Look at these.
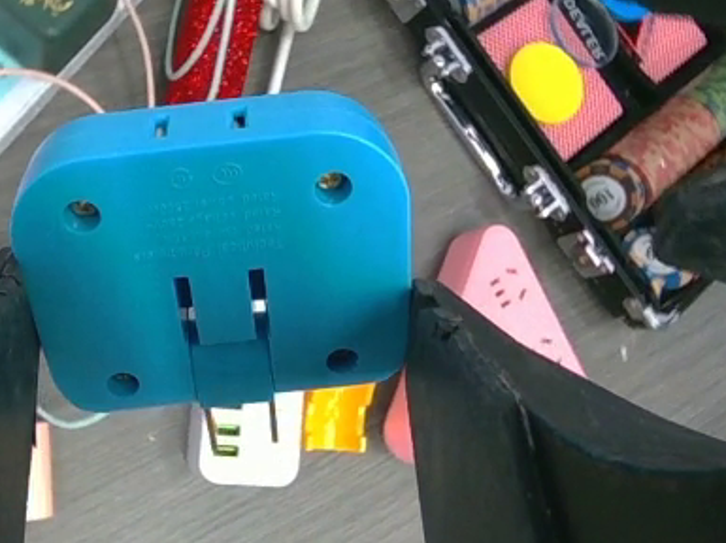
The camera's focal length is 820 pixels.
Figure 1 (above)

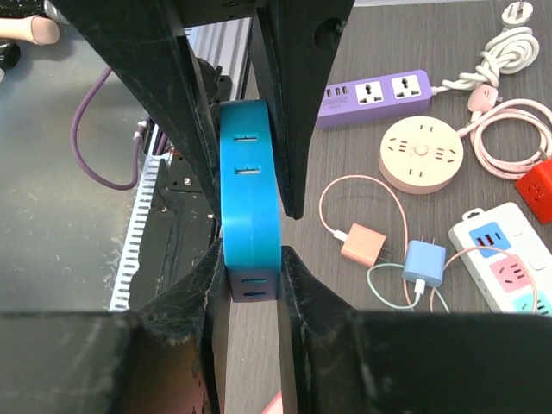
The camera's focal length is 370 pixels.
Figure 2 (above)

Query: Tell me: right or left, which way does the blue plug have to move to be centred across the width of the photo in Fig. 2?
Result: left
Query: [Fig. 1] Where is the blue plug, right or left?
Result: left
